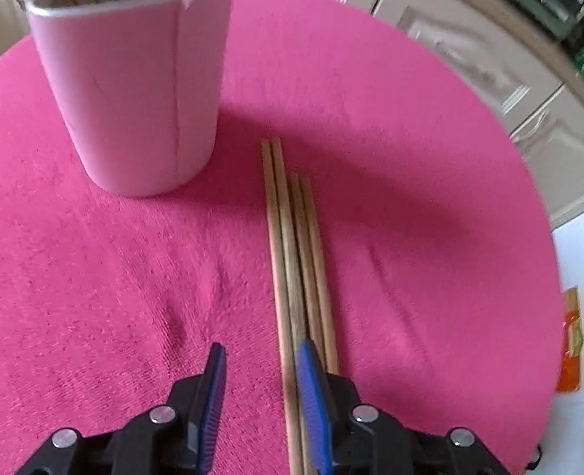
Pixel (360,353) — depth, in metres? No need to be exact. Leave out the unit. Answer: 0.15
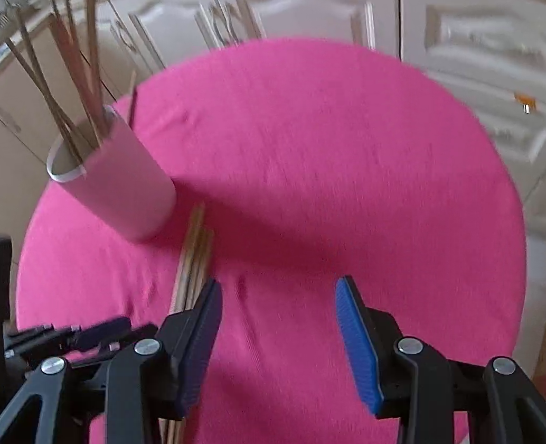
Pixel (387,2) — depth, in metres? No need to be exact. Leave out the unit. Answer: 0.44
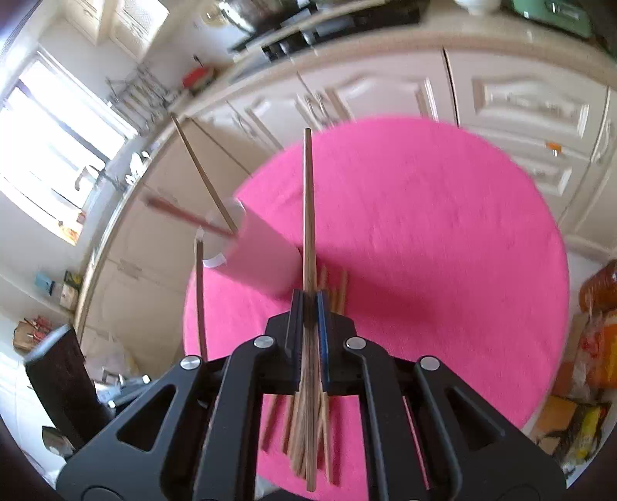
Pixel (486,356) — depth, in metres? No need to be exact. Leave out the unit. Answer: 0.15
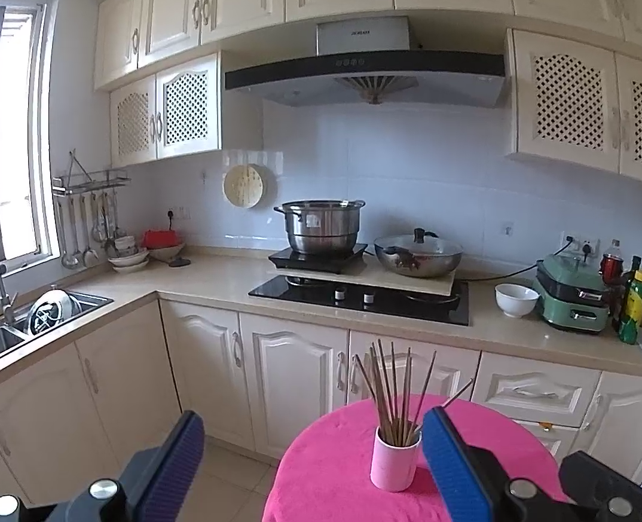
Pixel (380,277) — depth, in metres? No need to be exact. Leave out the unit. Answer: 1.20
